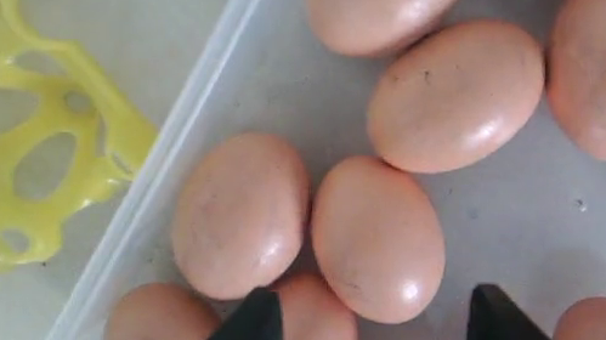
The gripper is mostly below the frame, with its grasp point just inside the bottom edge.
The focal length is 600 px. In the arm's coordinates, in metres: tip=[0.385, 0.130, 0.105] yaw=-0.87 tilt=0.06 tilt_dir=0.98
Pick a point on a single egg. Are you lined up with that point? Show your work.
Single egg: pixel (378, 239)
Where the gripper would land: (378, 221)
Offset right in the image ≈ 0.000 m
Offset up in the image ≈ -0.006 m
Image right, in the arm's axes = (cos(yaw), sin(yaw)) = (cos(-0.87), sin(-0.87)) = (0.645, -0.764)
Image up, in the arm's axes = (-sin(yaw), cos(yaw)) = (0.764, 0.645)
Move = offset right × image right + offset up × image up = 0.000 × (0.645, -0.764) + (-0.006) × (0.764, 0.645) = (-0.005, -0.004) m
Target = tip + move = (0.385, 0.130) + (-0.005, -0.004) = (0.380, 0.126) m
Length of the move = √((-0.005)² + (-0.004)²) = 0.006 m
Lined up (within 0.02 m)? 0.006 < 0.02, so yes
